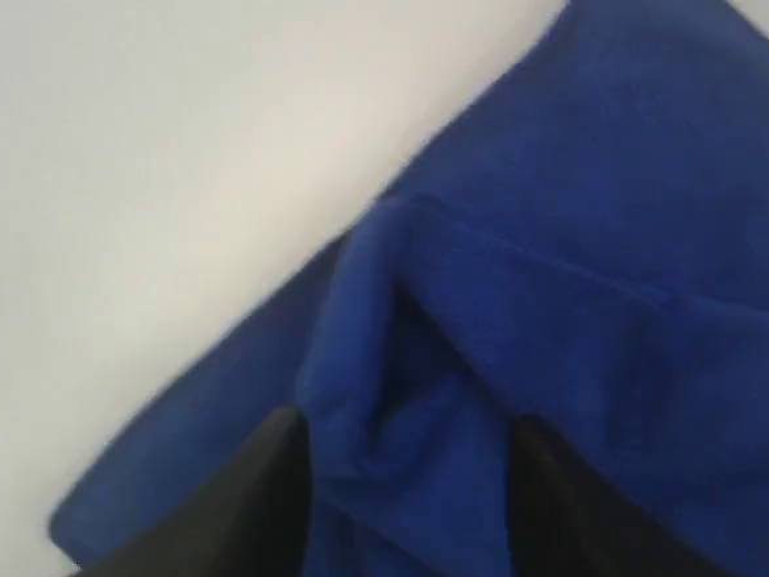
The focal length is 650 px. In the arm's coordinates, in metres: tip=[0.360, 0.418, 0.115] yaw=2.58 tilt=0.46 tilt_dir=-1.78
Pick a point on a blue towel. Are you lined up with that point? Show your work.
Blue towel: pixel (598, 260)
Going straight down, the gripper lands at: (442, 415)
Offset right in the image ≈ 0.047 m
Offset up in the image ≈ 0.049 m
Image right, in the arm's axes = (cos(yaw), sin(yaw)) = (cos(2.58), sin(2.58)) = (-0.846, 0.533)
Image up, in the arm's axes = (-sin(yaw), cos(yaw)) = (-0.533, -0.846)
Move = offset right · image right + offset up · image up = 0.047 · (-0.846, 0.533) + 0.049 · (-0.533, -0.846) = (-0.066, -0.016) m
Goal = tip + move = (0.360, 0.418) + (-0.066, -0.016) = (0.294, 0.402) m
Length of the move = √((-0.066)² + (-0.016)²) = 0.068 m
Lined up (within 0.02 m)? 0.068 ≥ 0.02, so no
